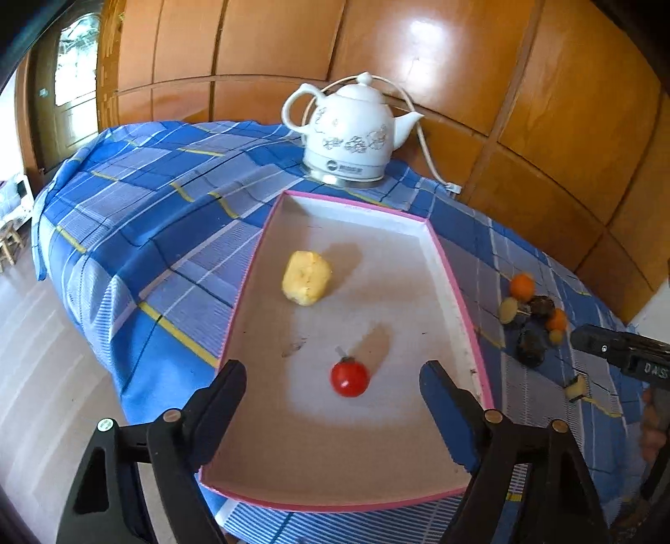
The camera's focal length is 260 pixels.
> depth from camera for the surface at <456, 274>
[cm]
29.7 centimeters
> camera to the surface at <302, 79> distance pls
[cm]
46.1 centimeters
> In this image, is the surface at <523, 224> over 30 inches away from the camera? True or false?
False
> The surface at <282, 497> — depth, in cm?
11.4 centimeters
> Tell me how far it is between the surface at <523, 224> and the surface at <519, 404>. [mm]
474 millimeters
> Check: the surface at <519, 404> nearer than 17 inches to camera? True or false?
True
